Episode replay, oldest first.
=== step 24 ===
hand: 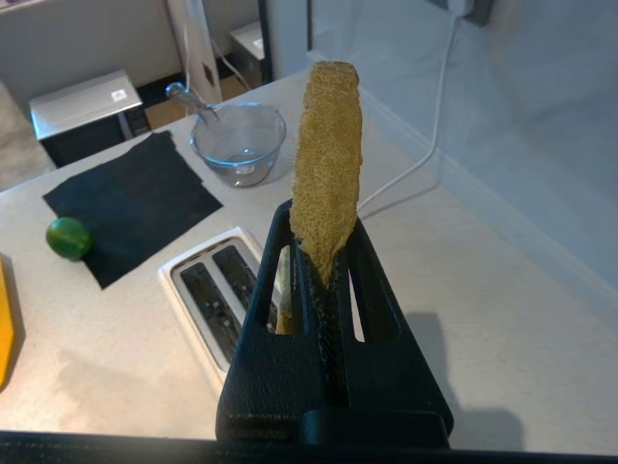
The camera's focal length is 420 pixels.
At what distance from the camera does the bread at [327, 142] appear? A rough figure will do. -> 0.11 metres
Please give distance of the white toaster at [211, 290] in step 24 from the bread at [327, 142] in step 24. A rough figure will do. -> 0.37 metres
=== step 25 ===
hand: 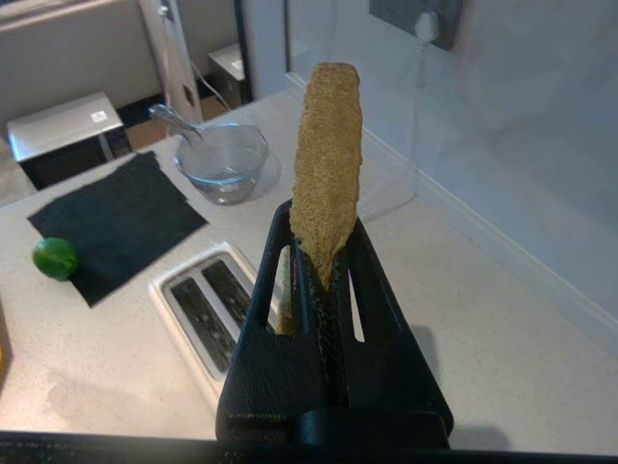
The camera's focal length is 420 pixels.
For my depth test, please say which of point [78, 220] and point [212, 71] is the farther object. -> Point [212, 71]
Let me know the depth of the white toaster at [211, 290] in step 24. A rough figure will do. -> 0.46 metres
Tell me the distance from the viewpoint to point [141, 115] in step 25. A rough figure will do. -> 2.39 metres
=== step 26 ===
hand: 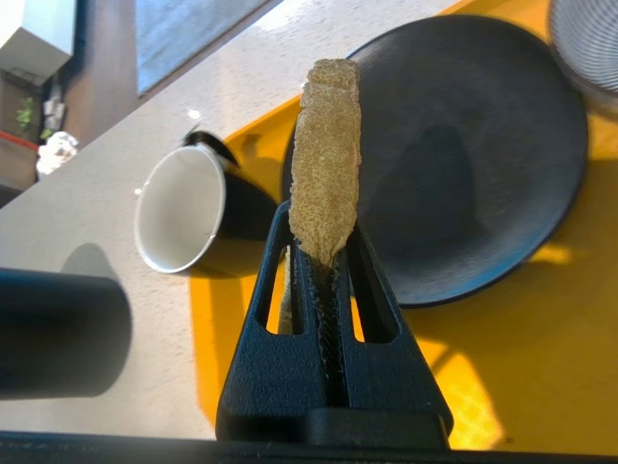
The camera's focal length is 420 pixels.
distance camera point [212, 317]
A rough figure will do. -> 0.33 metres
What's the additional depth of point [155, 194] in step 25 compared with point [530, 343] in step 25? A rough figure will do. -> 0.18 metres
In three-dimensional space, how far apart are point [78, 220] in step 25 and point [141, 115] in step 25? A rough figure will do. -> 1.84 metres
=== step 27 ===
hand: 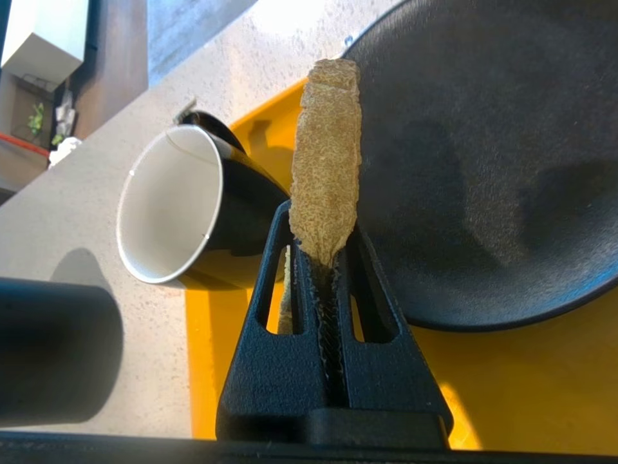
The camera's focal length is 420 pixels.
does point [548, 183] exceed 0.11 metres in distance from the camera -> Yes
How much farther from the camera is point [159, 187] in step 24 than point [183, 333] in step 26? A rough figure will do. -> 0.39 metres
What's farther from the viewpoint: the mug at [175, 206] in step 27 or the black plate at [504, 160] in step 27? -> The mug
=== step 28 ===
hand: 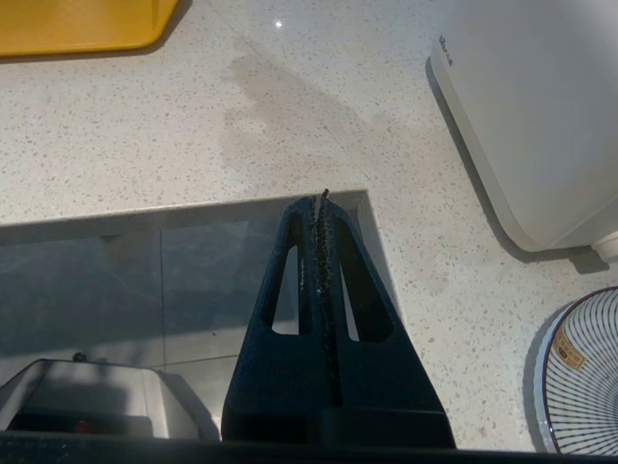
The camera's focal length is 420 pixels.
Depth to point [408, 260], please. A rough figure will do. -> 0.33 metres
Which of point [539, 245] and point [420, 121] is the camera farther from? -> Point [420, 121]
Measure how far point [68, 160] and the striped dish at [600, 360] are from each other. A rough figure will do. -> 0.43 metres
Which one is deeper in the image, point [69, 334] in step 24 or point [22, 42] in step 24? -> Point [22, 42] in step 24
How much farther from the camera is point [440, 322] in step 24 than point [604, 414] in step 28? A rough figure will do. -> 0.31 metres
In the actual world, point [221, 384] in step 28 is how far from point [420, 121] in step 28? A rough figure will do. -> 0.88 metres
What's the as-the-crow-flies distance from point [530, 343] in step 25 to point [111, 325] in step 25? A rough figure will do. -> 0.63 metres
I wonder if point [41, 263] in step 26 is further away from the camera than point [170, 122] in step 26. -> Yes
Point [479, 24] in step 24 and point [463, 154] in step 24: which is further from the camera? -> Point [463, 154] in step 24
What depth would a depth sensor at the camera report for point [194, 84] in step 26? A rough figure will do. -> 0.45 metres
